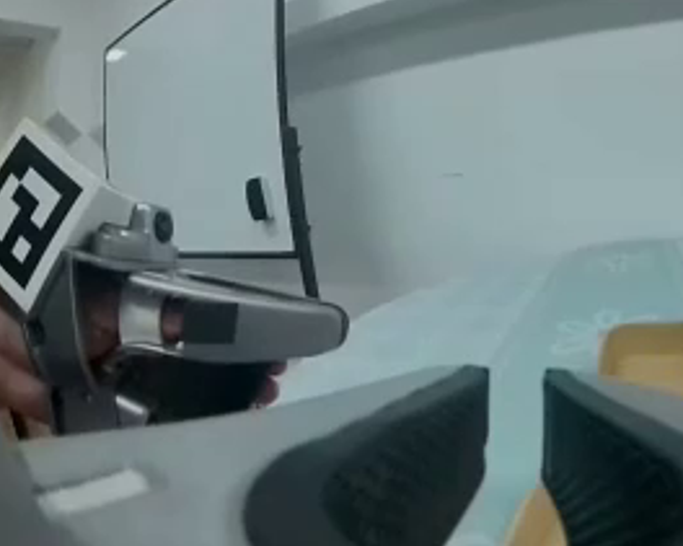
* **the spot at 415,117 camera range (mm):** 1114
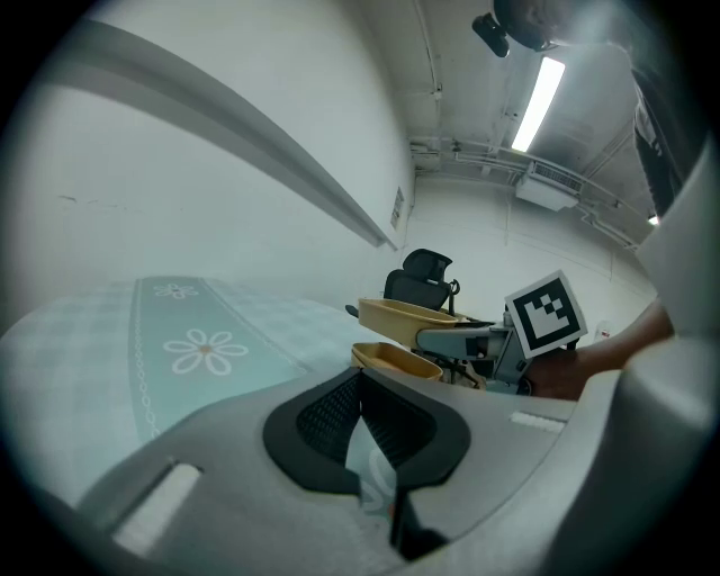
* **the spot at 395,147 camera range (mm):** 1781
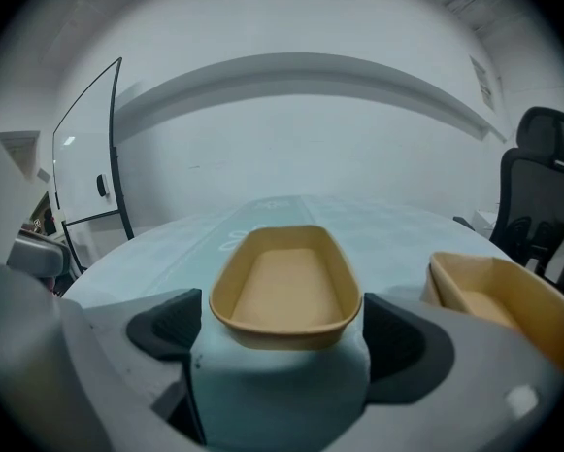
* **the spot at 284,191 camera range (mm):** 827
